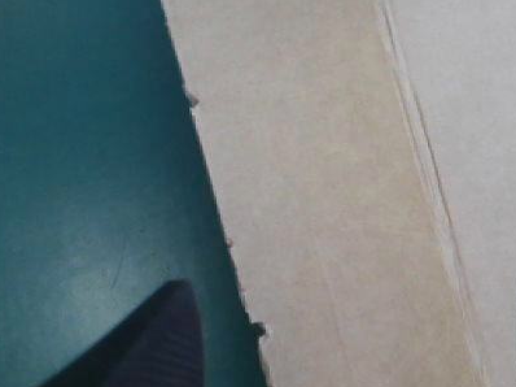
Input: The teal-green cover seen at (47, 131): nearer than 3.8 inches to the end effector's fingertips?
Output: no
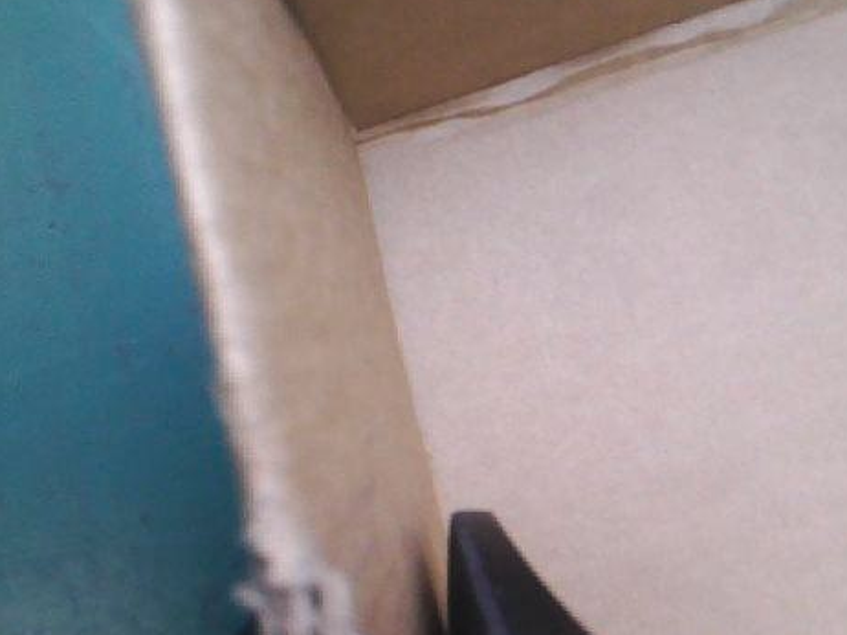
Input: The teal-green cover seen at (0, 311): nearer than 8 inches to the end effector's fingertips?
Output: yes
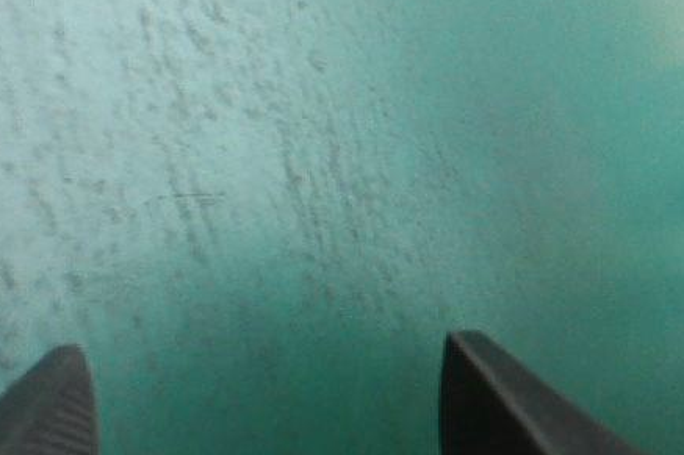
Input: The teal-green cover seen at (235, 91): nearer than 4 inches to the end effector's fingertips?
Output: no
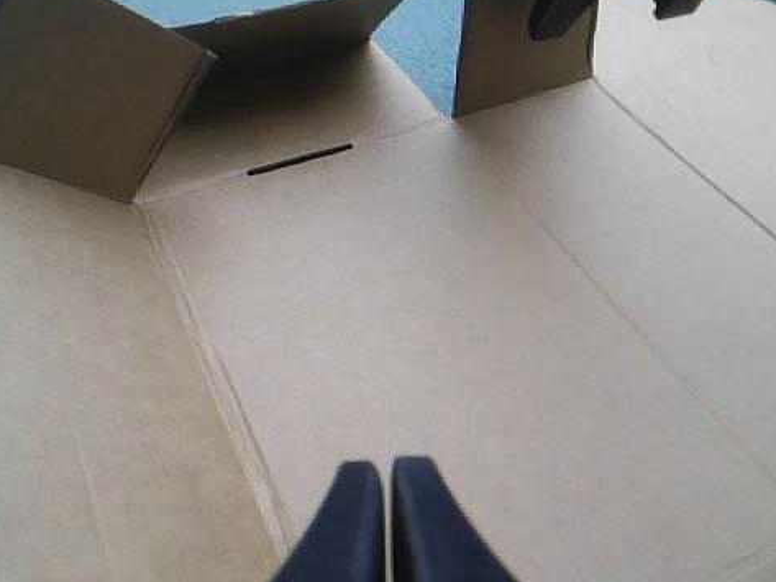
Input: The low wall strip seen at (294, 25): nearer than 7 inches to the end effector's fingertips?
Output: no
